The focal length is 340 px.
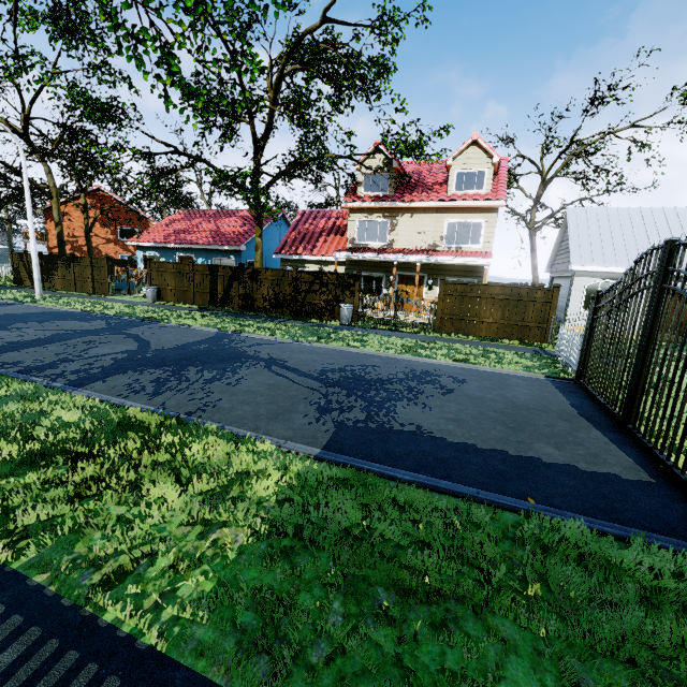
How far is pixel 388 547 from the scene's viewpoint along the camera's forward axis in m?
3.22

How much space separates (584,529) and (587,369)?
6924 millimetres

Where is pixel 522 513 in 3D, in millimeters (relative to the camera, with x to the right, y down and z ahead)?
(2040, 1942, 3920)

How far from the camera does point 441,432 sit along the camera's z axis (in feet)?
19.6

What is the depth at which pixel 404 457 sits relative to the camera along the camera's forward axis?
508cm

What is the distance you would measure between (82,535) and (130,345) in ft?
29.2

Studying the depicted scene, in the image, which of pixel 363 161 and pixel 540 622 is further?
pixel 363 161

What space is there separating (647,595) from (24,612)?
16.1 ft

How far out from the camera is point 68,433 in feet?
15.8

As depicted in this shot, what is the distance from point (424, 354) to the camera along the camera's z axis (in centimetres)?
1170

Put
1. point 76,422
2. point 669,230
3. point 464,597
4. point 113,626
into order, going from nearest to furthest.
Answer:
point 113,626, point 464,597, point 76,422, point 669,230

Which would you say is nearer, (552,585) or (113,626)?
(113,626)

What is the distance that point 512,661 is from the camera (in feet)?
7.68

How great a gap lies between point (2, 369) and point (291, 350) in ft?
22.9

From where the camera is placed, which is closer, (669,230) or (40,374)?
(40,374)

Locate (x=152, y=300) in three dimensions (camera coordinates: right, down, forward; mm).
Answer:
(-11397, -2600, 20547)

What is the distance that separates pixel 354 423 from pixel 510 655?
392 cm

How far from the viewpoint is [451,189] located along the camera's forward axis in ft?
58.8

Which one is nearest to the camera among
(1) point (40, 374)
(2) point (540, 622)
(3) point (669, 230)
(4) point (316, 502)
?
(2) point (540, 622)

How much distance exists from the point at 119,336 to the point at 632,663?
539 inches

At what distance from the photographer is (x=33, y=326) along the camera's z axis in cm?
1242

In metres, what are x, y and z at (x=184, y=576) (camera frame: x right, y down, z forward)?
(-1.30, 1.91, 2.81)

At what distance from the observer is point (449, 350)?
12.2 meters
